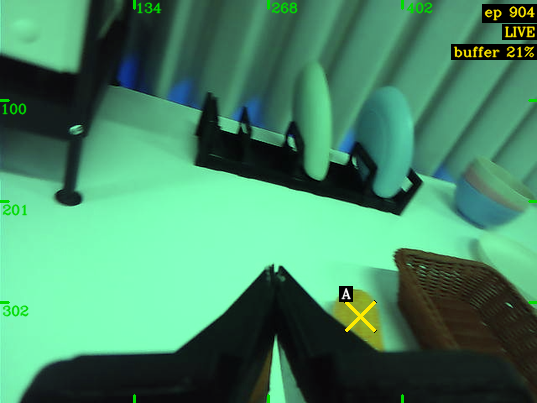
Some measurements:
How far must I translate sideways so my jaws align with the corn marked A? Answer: Right by 8.5 cm
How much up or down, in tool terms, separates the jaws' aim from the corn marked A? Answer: Down by 16.7 cm
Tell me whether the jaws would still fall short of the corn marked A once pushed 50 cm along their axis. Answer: No
